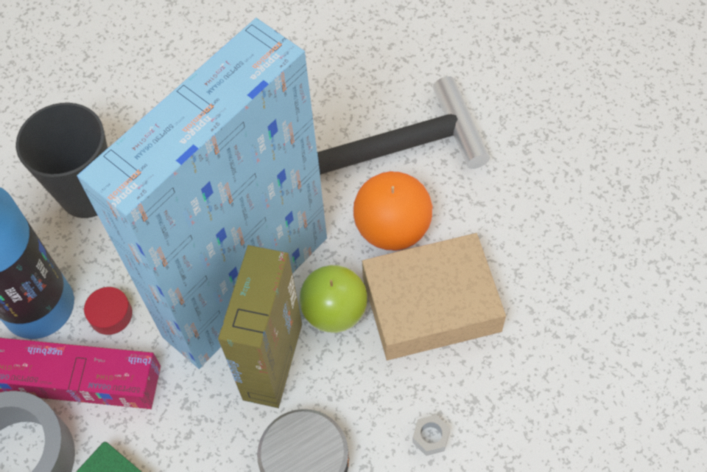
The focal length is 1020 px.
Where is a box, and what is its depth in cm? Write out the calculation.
Position in the image: (213, 184)
Endpoints: (131, 278), (312, 117)
Span in pixels = √((312 − 131)² + (278 − 117)²) = 242 px
Physical span ≈ 21.2 cm
Distance = focal length × physical span ÷ span in pixels = 1020 × 21.2 ÷ 242 = 89.4 cm
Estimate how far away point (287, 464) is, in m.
0.939
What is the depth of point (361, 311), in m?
1.006
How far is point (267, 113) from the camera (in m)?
0.816
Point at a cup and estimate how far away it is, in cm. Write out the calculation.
Position in the image: (62, 151)
Endpoints: (53, 197), (68, 102)
Span in pixels = √((68 − 53)² + (197 − 102)²) = 96 px
Physical span ≈ 9.9 cm
Distance = focal length × physical span ÷ span in pixels = 1020 × 9.9 ÷ 96 = 105.2 cm
